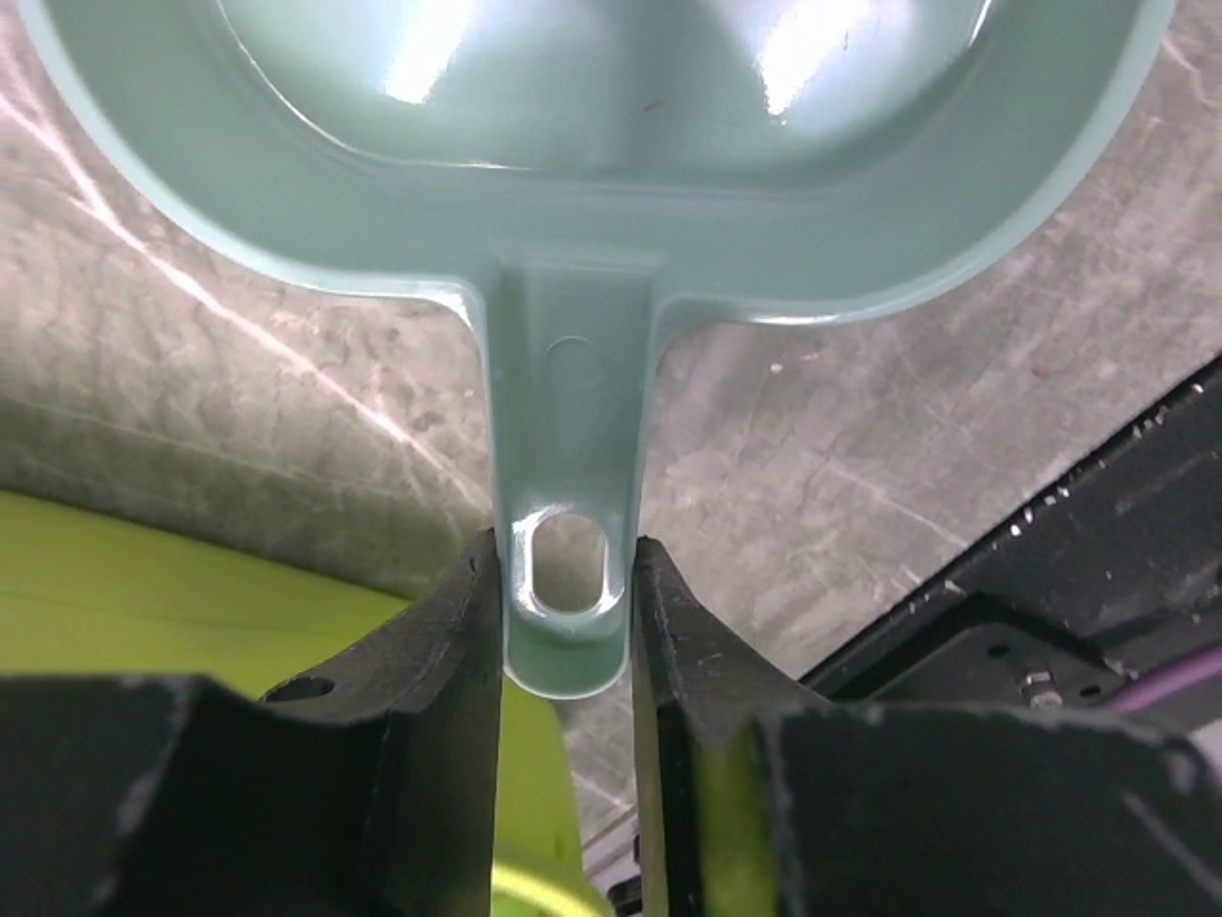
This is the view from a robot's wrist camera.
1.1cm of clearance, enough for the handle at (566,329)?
No
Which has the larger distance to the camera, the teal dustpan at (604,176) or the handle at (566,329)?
The teal dustpan
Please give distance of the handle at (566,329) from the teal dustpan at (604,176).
~3.9cm
